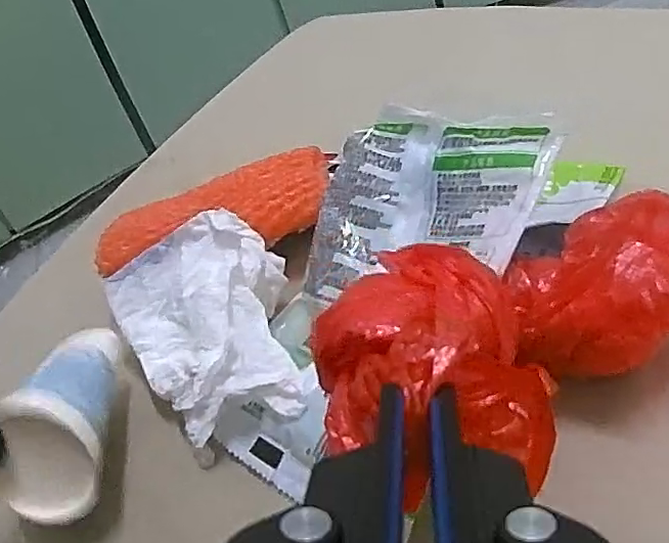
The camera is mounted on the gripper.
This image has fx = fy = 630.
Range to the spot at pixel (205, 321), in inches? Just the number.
10.3
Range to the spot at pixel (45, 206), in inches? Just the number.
59.8
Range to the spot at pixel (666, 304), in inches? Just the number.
7.2
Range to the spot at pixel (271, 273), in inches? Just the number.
10.4
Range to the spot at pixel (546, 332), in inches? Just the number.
7.7
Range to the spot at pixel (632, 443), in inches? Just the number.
7.7
